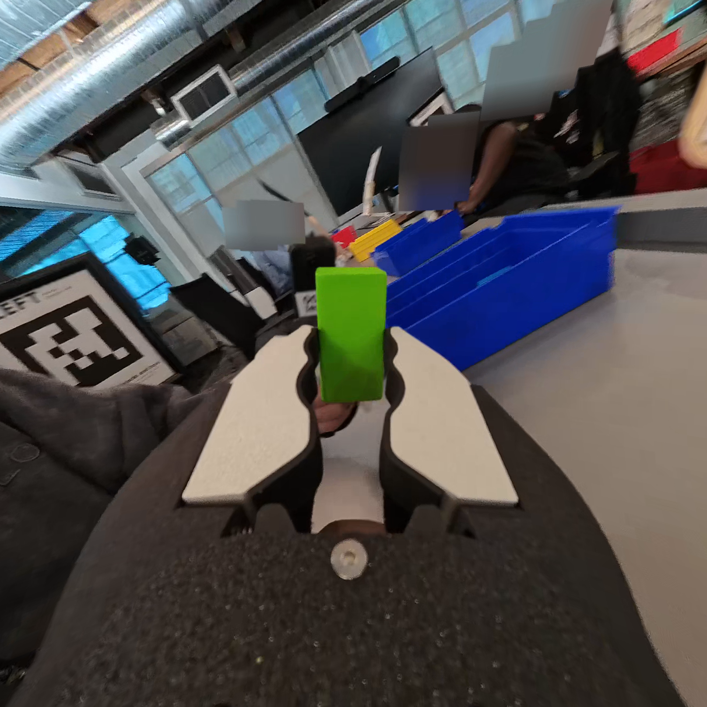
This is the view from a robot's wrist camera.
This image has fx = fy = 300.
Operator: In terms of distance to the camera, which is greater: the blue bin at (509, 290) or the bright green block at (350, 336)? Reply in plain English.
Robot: Of the blue bin at (509, 290) and the bright green block at (350, 336), the camera is farther from the blue bin.
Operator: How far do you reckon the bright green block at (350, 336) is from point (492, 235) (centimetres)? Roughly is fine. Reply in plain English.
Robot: Taking depth into account, the bright green block at (350, 336) and point (492, 235) are 51cm apart.
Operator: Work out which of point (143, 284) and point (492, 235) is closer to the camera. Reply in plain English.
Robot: Point (143, 284) and point (492, 235) differ in depth, and the closer of them is point (492, 235).
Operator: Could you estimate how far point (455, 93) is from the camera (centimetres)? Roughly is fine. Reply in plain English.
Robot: The z-distance from the camera to point (455, 93) is 422cm.
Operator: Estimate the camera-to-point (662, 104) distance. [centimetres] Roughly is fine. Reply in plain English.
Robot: The depth of point (662, 104) is 290cm.
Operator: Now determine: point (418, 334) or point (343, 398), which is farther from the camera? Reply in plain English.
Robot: Of point (418, 334) and point (343, 398), the more remote from the camera is point (418, 334).
